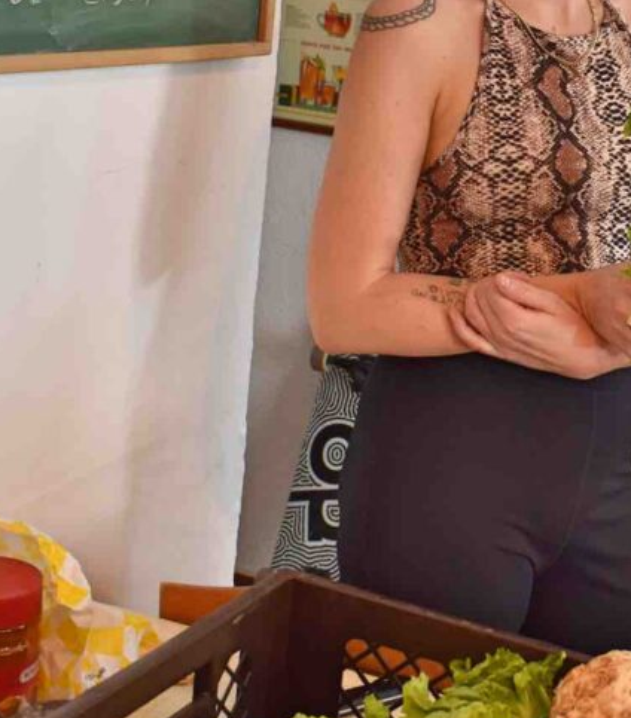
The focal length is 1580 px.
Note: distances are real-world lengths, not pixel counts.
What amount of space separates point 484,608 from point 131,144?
770mm

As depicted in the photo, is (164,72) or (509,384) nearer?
(509,384)

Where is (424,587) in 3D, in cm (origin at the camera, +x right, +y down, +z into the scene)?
(12, 25, 169)

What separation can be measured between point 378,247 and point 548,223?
198mm

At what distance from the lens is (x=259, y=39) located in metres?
2.28

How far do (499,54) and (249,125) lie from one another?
65 cm

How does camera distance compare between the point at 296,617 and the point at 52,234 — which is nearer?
the point at 296,617

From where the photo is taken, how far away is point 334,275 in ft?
5.64

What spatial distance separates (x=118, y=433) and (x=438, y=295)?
65 centimetres

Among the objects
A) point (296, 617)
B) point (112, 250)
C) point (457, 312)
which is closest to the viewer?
point (296, 617)

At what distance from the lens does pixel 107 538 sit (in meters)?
2.21

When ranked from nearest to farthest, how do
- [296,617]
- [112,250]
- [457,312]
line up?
1. [296,617]
2. [457,312]
3. [112,250]

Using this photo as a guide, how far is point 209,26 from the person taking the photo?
7.07 feet

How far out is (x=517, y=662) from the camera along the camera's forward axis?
4.07 feet

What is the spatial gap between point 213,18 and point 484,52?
545 millimetres

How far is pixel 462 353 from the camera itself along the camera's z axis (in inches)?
66.8

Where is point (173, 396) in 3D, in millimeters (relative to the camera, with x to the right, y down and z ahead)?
(-204, 54, 2307)

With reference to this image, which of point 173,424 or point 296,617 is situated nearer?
point 296,617

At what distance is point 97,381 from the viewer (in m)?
2.09

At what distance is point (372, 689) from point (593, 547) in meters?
0.45

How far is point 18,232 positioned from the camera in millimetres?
1850

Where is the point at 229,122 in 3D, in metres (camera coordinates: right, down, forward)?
(-0.12, -0.33, 2.26)

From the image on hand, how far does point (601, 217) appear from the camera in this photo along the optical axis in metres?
1.75
